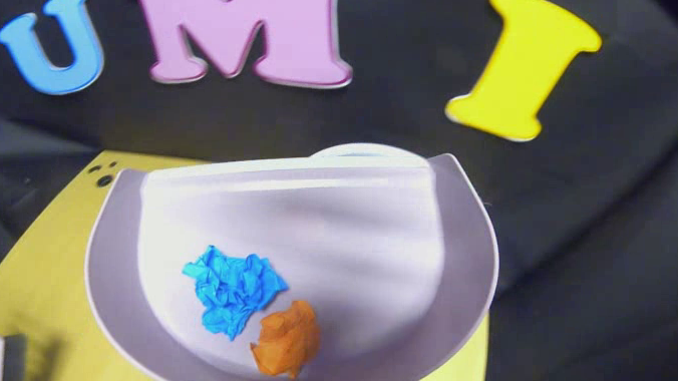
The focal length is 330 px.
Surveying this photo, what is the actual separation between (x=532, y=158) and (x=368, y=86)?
294 millimetres

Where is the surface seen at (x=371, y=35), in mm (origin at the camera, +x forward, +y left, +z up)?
(380, -50, 236)

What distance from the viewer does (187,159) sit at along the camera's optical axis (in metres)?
0.667

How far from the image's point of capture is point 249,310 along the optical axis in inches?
5.68

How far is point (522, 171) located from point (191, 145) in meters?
0.636

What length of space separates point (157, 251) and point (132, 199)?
0.130 ft

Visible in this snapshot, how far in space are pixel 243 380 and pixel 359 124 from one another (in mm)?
457

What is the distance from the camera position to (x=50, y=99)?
0.493m

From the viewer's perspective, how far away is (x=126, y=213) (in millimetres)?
152

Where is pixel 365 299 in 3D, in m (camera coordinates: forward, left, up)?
(0.154, -0.015, -0.062)

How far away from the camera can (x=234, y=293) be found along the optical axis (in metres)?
0.148

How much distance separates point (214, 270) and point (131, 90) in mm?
541

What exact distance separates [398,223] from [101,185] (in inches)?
30.99

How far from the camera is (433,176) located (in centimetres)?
18.5

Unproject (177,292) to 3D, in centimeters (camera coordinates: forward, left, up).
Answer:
(14.4, 8.4, -5.8)

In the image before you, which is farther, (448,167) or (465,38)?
(465,38)

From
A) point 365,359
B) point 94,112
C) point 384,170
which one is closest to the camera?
point 365,359

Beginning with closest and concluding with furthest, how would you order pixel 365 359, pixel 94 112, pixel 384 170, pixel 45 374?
1. pixel 365 359
2. pixel 384 170
3. pixel 45 374
4. pixel 94 112

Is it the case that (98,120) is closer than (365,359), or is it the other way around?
(365,359)

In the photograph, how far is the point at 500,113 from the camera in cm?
42.8

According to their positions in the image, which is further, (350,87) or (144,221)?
(350,87)

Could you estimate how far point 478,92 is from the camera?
1.359 feet

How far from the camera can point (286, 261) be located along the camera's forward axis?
16.5 centimetres
